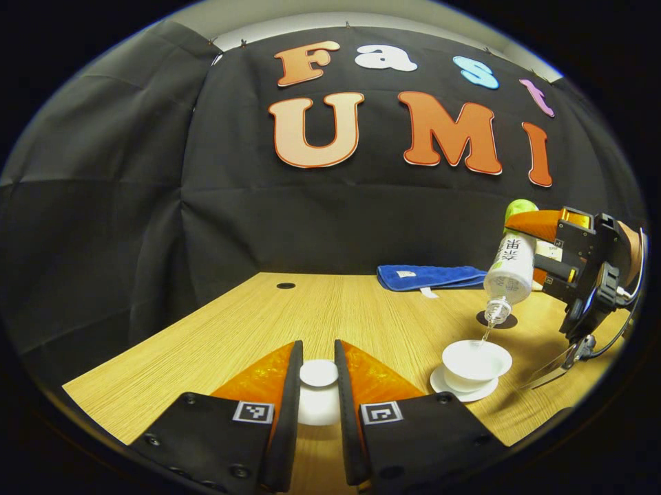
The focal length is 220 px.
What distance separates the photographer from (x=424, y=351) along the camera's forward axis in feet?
0.907

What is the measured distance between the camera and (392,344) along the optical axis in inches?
12.11

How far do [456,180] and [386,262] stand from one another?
38.4 cm

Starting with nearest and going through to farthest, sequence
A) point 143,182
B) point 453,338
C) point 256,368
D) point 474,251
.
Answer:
1. point 256,368
2. point 453,338
3. point 143,182
4. point 474,251

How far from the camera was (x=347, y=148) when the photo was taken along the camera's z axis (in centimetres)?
61.7

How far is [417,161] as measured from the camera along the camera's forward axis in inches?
23.26

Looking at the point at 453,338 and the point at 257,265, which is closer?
the point at 453,338

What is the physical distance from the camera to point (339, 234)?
69.0cm

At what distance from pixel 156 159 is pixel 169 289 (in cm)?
46.3

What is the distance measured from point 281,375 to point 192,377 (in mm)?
185

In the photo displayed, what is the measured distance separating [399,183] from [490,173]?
0.330 metres

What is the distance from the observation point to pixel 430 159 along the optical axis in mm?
580

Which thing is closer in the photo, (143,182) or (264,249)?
(143,182)

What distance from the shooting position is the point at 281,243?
0.703 m

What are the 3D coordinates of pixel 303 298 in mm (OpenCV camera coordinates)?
(-65, 140, 520)

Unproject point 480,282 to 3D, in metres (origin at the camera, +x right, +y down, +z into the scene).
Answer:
(0.432, 0.112, 0.520)

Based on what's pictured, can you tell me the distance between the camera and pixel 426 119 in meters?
0.543

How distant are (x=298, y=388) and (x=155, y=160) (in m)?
0.720

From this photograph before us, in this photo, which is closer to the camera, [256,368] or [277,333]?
[256,368]

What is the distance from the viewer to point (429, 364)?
0.241 meters

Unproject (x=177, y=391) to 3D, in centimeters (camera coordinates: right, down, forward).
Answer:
(-16.2, 17.7, 14.2)

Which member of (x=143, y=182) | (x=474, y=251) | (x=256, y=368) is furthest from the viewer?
(x=474, y=251)

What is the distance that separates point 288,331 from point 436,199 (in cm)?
58.6
